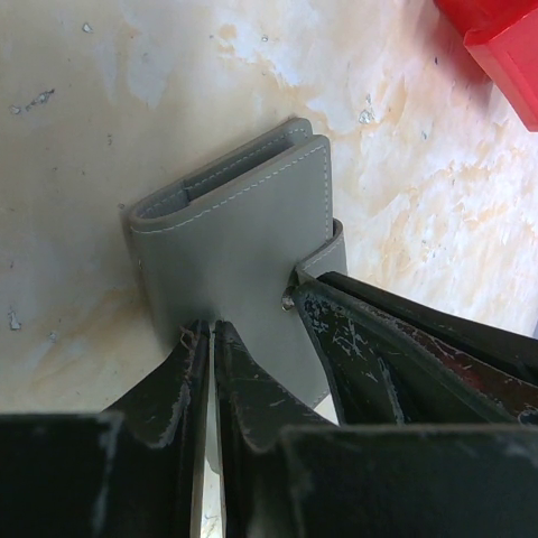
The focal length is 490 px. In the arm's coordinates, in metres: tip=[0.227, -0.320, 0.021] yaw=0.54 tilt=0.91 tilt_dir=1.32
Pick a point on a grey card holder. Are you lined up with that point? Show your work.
Grey card holder: at (234, 230)
Where the gripper would land, going straight down: (208, 332)
Offset right in the picture ~ 0.007 m
Offset up in the picture ~ 0.032 m
Picture right, in the arm's axes = (cos(yaw), sin(yaw)) = (cos(0.54), sin(0.54)) = (0.858, 0.514)
Picture up, in the arm's axes = (-sin(yaw), cos(yaw)) = (-0.514, 0.858)
Move = offset right * picture right + offset up * picture up = 0.007 * (0.858, 0.514) + 0.032 * (-0.514, 0.858) = (-0.010, 0.031) m
Goal = tip + move = (0.227, -0.320) + (-0.010, 0.031) = (0.217, -0.289) m
Distance to move = sqrt((-0.010)**2 + 0.031**2) = 0.033 m
Lined up (within 0.02 m)? 0.033 >= 0.02, so no
